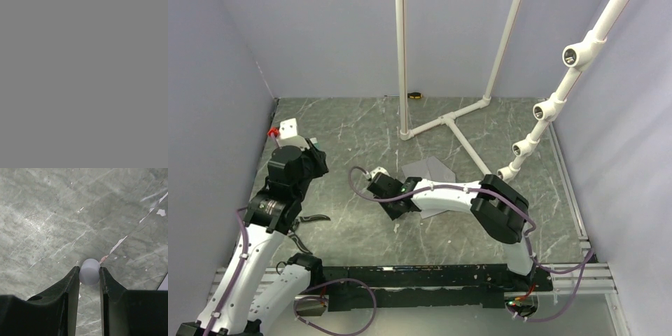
The left/right displacement of the small round white cap at pixel (x=89, y=273) relative to the tool tip is 0.1 centimeters to the left.
